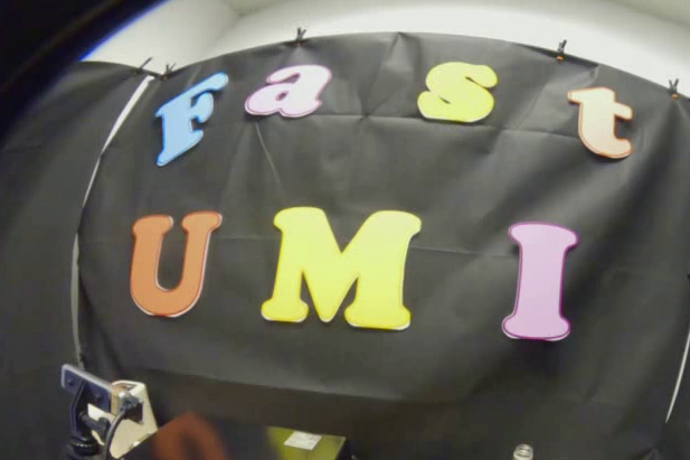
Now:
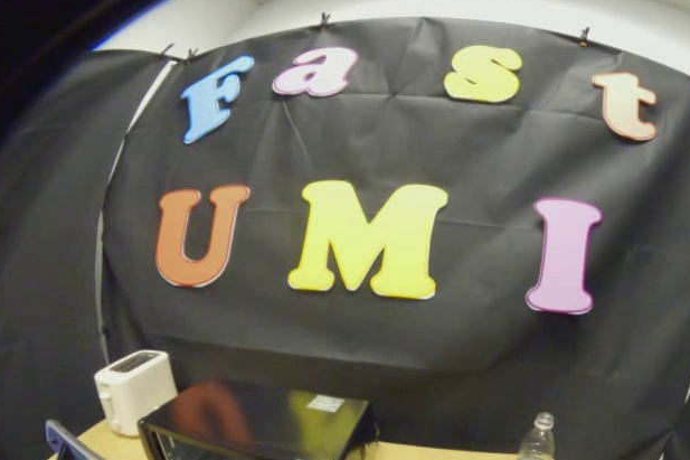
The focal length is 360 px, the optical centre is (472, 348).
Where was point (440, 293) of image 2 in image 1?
[414, 323]
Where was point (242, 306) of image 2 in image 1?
[216, 337]
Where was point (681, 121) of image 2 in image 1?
[658, 136]
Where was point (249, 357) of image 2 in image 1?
[226, 388]
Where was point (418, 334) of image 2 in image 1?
[394, 364]
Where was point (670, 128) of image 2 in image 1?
[646, 143]
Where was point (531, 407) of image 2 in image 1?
[511, 435]
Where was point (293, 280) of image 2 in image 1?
[267, 311]
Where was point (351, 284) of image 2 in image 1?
[325, 315]
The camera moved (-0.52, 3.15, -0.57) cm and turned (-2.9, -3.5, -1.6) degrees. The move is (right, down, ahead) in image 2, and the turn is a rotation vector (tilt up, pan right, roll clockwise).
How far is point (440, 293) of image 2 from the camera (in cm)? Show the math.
Same point in image 1: (414, 323)
Lens distortion: too large to triangulate
Estimated depth ≈ 76.6 cm
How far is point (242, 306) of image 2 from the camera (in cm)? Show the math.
Same point in image 1: (216, 337)
Lens distortion: too large to triangulate
Estimated depth ≈ 70.5 cm
